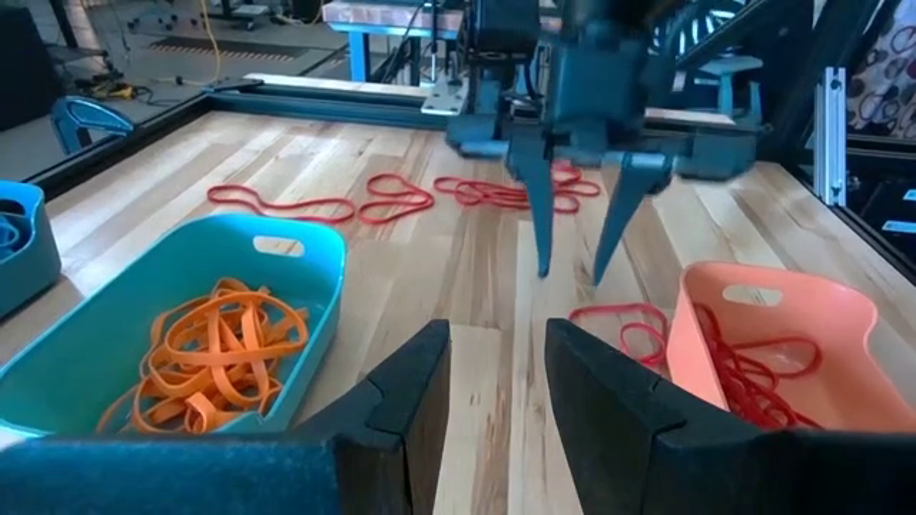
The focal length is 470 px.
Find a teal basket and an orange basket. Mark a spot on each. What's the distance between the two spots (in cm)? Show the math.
Teal basket: at (30, 258), depth ≈ 28.5 cm
Orange basket: at (848, 398), depth ≈ 24.7 cm
Difference in the image plane ≈ 48.1 cm
Depth difference = 28.5 − 24.7 = 3.8 cm
Total distance = √(difference in the image plane² + depth difference²) = √(48.1² + 3.8²) = 48.2 cm
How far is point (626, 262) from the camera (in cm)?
37.0
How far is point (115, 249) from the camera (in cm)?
34.9
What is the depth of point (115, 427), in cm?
21.4
